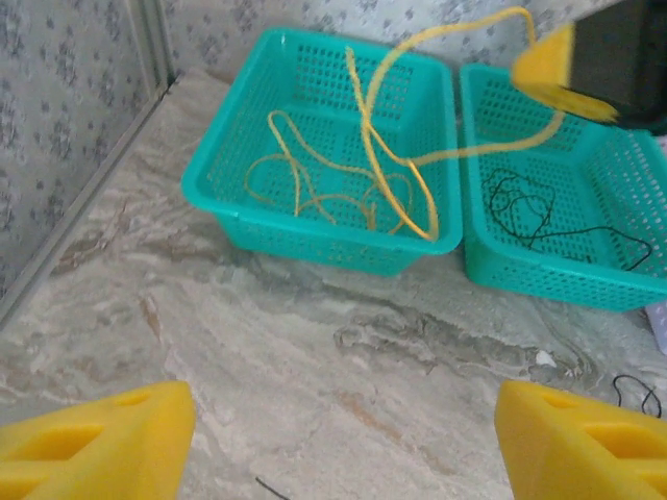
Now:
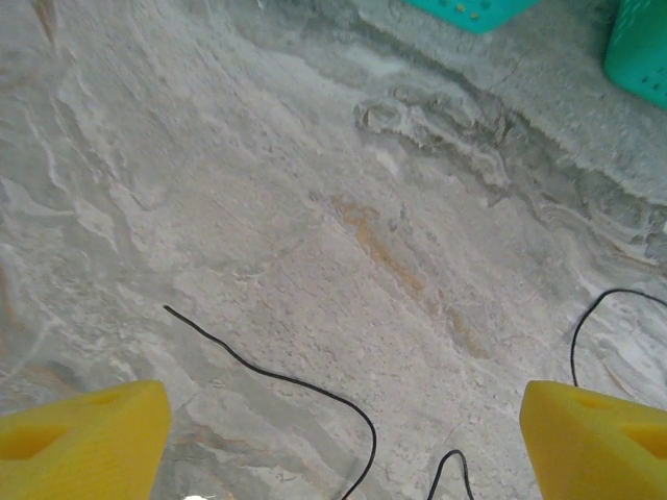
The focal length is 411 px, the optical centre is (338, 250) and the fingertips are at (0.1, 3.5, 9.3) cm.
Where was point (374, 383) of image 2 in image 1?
out of view
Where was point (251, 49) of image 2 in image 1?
[268, 316]
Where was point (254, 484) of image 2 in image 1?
out of view
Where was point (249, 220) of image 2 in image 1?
[287, 417]
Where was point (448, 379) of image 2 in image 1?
[434, 494]
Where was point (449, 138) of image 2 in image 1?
[392, 339]
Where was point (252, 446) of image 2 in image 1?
out of view
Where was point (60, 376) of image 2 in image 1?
out of view
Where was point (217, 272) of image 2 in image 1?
[274, 455]
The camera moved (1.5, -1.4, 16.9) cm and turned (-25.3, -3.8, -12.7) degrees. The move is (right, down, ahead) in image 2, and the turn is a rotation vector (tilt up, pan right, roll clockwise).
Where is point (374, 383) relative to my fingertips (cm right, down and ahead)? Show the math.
Same point in image 1: out of view, so can't triangulate
Depth ~ 21.7 cm
Right of the camera = (x - centre x) * depth / focal length = (374 - 338) * 21.7 / 411 = 1.9 cm
Down from the camera = (y - centre y) * depth / focal length = (383 - 250) * 21.7 / 411 = 7.0 cm
Offset = (right, down, depth) - fingertips = (1.9, 7.0, 21.7) - (0.1, 3.5, 9.3) = (1.8, 3.5, 12.4) cm
Between the fingers? no
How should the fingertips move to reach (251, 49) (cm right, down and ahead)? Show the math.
Same point in image 1: (268, 316)
Lens distortion: small
Corrected for the turn = (268, 316) rotated by (25.3, 3.8, 12.7) degrees = (302, 118)
Parallax in y = 118 - 49 = 69 px
Pixels from centre = 118 - 250 = -132 px
Depth = (focal length * move down - pixels from centre * move ahead) / parallax = (411 * (-1.4) - (-132) * 16.9) / 69 = (-575.4 - (-2230.8)) / 69 = 1655.4 / 69 = 24.0 cm
Right of the camera = (x - centre x) * depth / focal length = (251 - 338) * 24.0 / 411 = -5.1 cm
Down from the camera = (y - centre y) * depth / focal length = (49 - 250) * 24.0 / 411 = -11.7 cm
Offset = (right, down, depth) - fingertips = (-5.1, -11.7, 24.0) - (0.1, 3.5, 9.3) = (-5.2, -15.2, 14.7) cm
Between the fingers? no
